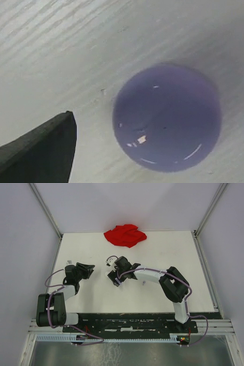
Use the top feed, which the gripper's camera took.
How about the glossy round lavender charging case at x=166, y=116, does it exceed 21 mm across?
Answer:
yes
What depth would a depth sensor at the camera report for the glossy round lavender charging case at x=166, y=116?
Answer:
157 mm
